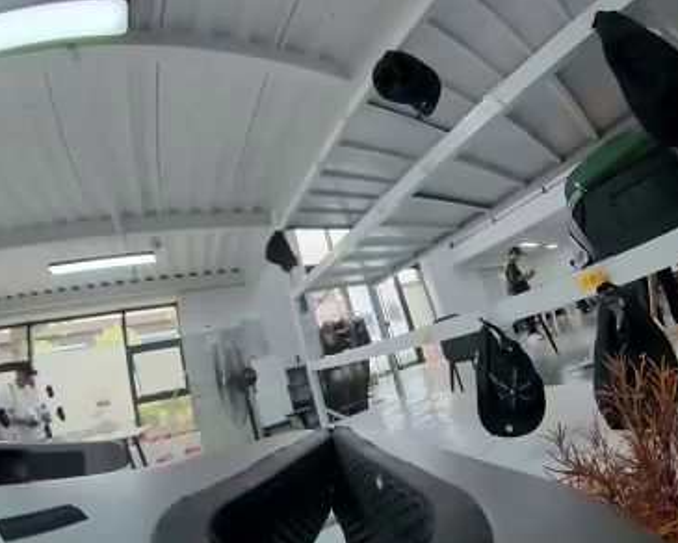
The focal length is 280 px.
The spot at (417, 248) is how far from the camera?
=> about 142.7cm
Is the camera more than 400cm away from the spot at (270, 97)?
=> no
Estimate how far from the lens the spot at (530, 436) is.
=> about 62.5cm
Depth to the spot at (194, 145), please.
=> about 205.2cm
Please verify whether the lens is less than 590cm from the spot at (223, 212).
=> yes
